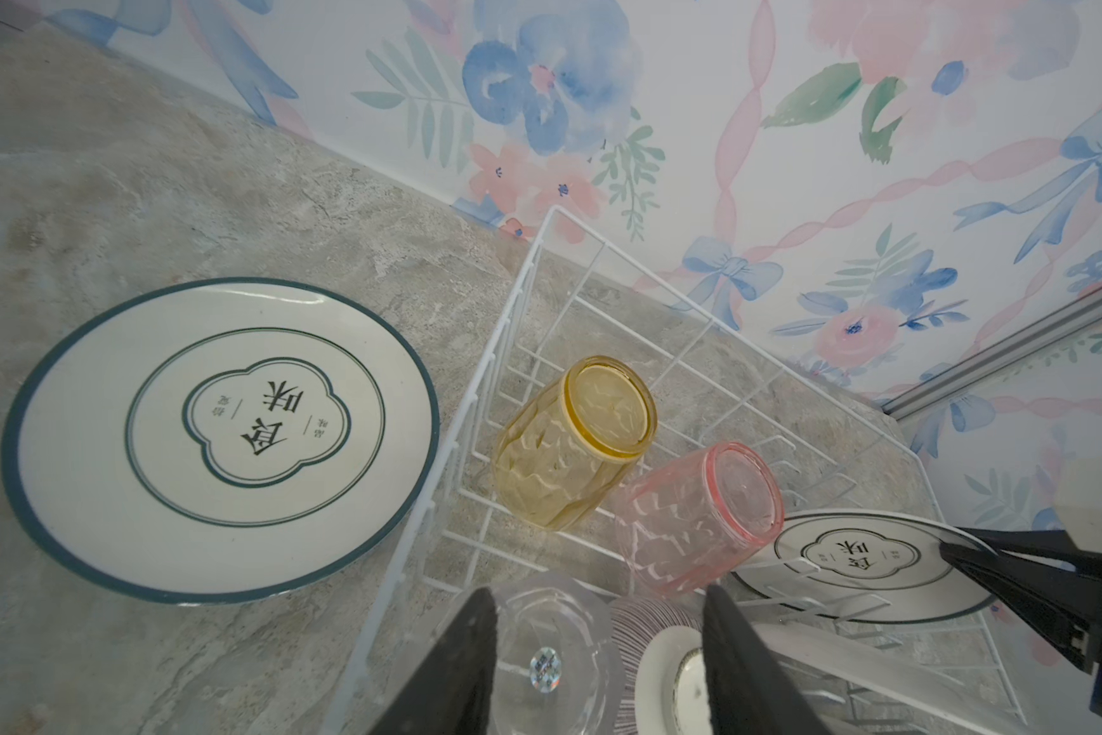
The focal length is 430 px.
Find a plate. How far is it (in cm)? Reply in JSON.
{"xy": [222, 431], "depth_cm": 23.0}
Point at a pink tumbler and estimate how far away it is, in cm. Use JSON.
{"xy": [700, 514], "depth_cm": 25.9}
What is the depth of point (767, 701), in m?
0.06
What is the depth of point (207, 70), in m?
0.35
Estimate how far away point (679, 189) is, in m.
0.46
